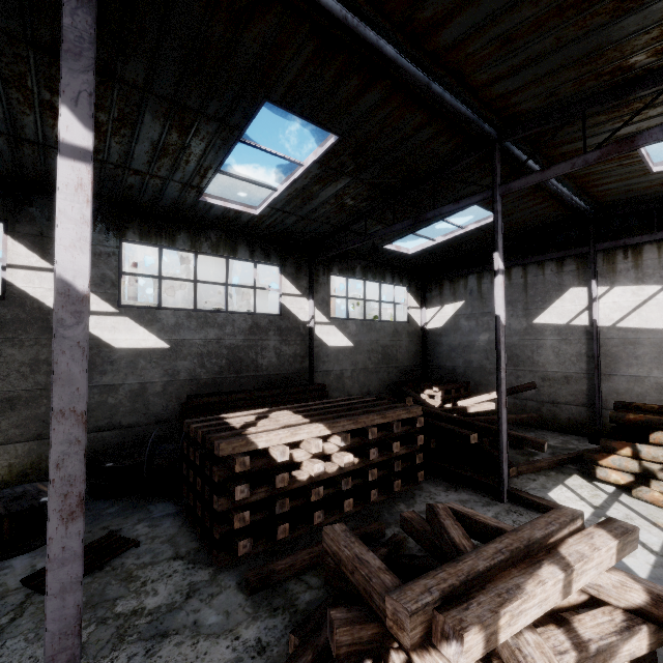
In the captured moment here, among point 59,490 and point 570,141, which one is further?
point 570,141

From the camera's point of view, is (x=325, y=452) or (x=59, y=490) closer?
(x=59, y=490)

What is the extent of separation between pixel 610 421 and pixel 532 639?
29.6 ft

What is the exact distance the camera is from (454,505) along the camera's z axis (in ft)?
13.9

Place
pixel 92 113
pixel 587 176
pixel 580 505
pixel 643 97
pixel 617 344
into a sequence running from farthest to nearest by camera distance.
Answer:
1. pixel 617 344
2. pixel 587 176
3. pixel 580 505
4. pixel 643 97
5. pixel 92 113

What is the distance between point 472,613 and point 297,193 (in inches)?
398

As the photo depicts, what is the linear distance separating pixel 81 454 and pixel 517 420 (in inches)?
448

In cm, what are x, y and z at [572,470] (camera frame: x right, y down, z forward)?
(695, 402, 956)

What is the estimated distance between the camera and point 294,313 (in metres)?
13.7

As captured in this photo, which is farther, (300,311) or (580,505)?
(300,311)

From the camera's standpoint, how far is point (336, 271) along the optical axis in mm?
15180

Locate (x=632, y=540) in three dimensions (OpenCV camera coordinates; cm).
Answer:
(296, 206, 327)

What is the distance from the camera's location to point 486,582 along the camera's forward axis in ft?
8.14

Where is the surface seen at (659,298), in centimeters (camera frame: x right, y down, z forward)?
(1128, -112, 1141)

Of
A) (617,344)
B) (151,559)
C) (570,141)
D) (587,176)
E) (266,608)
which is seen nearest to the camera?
(266,608)

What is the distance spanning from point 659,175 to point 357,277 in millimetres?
10596

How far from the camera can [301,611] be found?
456 centimetres

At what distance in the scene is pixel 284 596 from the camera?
15.9 ft

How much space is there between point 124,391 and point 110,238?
4560 mm

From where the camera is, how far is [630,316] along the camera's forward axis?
39.3 ft

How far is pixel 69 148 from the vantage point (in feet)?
9.61

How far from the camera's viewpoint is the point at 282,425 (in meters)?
6.75

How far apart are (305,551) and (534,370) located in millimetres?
13030
